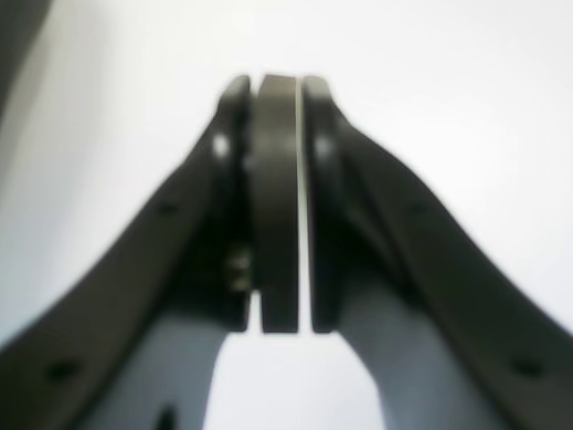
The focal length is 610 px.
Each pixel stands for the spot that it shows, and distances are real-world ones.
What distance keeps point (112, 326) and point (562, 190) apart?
1.111ft

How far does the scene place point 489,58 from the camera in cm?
31.9

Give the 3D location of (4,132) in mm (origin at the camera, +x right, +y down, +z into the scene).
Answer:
(-87, -26, 186)

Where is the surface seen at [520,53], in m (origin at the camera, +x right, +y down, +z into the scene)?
(0.132, -0.091, 0.334)

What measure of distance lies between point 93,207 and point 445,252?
5.95 inches

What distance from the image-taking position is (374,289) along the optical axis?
0.08 meters

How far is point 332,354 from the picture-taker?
0.26 m

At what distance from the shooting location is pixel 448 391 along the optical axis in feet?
0.21

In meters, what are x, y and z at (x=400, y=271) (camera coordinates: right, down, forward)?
(0.014, 0.007, 0.074)

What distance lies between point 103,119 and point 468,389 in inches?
6.75

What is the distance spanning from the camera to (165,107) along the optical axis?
8.49 inches

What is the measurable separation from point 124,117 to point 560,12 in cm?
28.2

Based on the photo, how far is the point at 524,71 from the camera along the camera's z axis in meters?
0.34

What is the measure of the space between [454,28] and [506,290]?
264 mm

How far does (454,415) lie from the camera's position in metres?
0.06

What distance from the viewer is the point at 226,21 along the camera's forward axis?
23.0 centimetres

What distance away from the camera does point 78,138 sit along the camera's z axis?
7.80 inches
